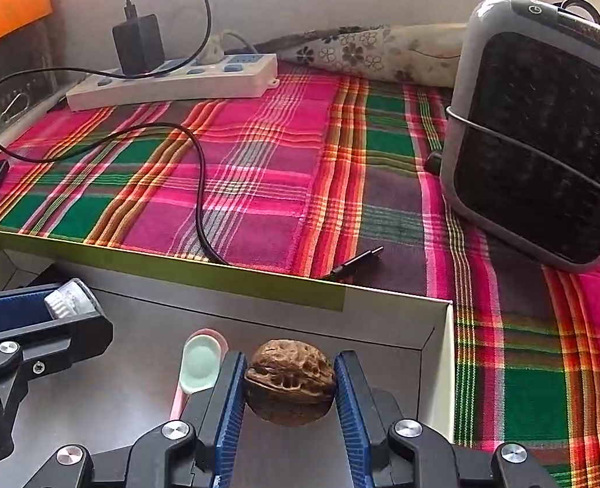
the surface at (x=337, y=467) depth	4.2 in
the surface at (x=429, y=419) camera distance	4.1 in
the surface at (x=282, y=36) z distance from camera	15.4 in
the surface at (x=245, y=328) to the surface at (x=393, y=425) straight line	3.3 in
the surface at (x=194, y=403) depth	3.4 in
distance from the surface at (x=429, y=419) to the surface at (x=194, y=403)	3.0 in
